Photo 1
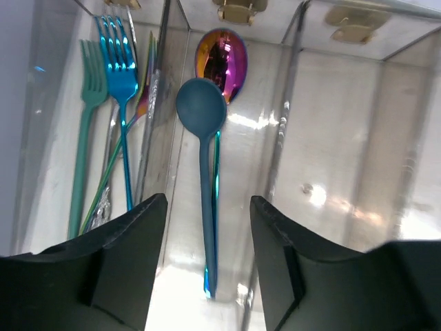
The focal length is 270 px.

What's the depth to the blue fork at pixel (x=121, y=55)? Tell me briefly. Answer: That's 204 millimetres.
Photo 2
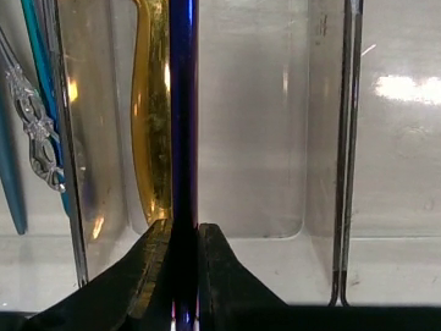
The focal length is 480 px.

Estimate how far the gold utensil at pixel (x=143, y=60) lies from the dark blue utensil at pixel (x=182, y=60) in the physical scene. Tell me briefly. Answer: About 80 millimetres, straight-line.
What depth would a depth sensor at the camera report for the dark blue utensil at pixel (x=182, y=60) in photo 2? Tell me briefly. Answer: Depth: 105 millimetres.
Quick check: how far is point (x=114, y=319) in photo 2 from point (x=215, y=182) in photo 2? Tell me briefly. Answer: About 125 millimetres.
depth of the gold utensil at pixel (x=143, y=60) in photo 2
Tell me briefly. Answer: Around 180 millimetres.
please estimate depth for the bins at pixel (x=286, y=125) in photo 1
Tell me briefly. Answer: It's 219 millimetres away.
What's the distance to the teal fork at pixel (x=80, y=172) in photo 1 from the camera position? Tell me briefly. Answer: About 222 millimetres from the camera.
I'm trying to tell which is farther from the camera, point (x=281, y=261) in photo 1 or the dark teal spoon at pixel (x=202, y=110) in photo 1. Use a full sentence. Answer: It would be the dark teal spoon at pixel (x=202, y=110) in photo 1.
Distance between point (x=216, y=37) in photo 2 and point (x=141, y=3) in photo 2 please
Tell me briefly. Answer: Around 31 millimetres.
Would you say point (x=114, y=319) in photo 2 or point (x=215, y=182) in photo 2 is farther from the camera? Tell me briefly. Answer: Point (x=215, y=182) in photo 2 sits farther back.
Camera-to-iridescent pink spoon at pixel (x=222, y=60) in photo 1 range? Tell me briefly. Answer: 197 millimetres, roughly.
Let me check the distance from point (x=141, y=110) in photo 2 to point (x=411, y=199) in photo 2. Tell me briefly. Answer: Somewhere around 115 millimetres.
